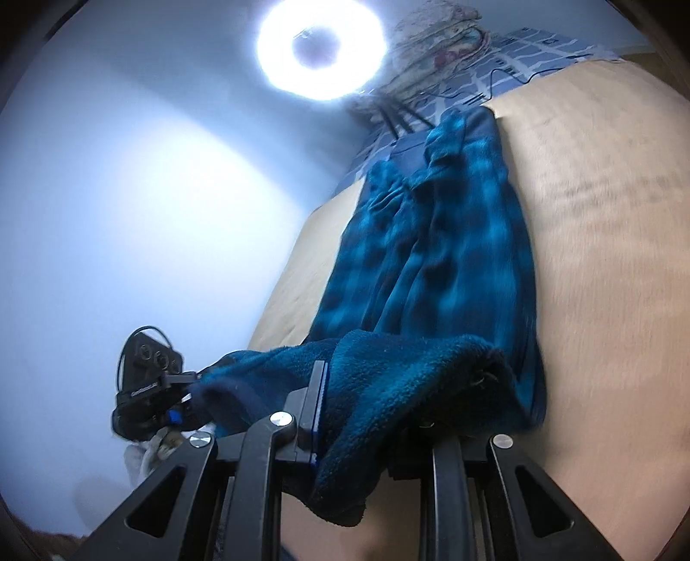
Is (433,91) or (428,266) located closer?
(428,266)

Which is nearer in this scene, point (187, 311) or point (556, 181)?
point (556, 181)

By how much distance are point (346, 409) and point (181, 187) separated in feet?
2.474

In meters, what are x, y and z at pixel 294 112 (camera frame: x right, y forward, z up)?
(-0.215, 0.816, 0.727)

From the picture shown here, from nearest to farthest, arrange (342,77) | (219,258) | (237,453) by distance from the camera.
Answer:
(237,453) < (342,77) < (219,258)

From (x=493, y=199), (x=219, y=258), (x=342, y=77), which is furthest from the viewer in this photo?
(x=219, y=258)

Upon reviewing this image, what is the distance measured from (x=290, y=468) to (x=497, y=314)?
0.536ft

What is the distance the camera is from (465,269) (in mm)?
207

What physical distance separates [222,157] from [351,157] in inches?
19.89

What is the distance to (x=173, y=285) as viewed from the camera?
0.532 m

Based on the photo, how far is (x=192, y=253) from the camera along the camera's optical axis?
22.83 inches

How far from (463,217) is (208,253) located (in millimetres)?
610

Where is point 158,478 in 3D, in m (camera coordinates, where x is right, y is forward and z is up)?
(-0.053, 0.045, -0.049)

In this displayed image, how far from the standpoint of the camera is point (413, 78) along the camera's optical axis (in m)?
0.754

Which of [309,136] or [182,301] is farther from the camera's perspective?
[309,136]

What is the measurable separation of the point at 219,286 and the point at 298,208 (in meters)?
0.348

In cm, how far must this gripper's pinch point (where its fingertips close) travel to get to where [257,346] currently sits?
48.1

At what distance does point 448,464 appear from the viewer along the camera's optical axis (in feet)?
0.198

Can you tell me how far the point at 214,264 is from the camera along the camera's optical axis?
61.1 cm

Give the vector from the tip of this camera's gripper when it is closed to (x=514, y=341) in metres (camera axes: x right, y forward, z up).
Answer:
(0.107, 0.019, 0.010)

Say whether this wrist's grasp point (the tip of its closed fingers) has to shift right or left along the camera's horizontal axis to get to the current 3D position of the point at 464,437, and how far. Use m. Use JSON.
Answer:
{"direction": "right", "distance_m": 0.039}

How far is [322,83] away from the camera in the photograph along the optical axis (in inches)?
19.85

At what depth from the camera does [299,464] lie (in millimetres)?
69

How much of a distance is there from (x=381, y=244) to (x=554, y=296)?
0.224 metres

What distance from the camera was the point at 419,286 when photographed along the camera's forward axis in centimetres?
23.0

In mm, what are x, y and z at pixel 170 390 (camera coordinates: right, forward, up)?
(-170, 197, -85)

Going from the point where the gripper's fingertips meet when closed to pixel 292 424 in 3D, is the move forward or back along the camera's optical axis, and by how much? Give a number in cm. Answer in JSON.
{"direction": "back", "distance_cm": 4.7}
